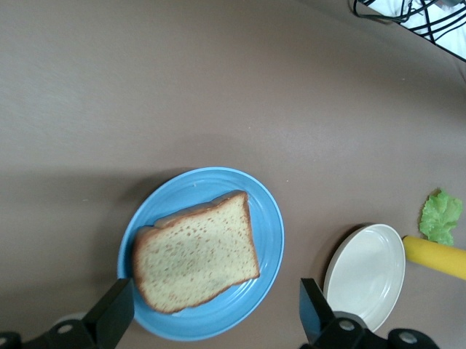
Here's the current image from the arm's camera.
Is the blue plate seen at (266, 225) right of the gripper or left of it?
Right, I think.
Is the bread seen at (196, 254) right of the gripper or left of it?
Left, I think.
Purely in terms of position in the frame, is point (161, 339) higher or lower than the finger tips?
In the frame, point (161, 339) appears lower than the finger tips.
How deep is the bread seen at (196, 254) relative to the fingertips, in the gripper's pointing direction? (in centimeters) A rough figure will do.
14 centimeters in the pointing direction.
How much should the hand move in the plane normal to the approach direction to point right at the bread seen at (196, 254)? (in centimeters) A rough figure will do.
It's 3 centimeters to the left and 3 centimeters down.
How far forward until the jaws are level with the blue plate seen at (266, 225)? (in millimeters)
Roughly 201 millimeters ahead of the tips.
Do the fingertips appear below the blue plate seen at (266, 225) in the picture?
Yes.
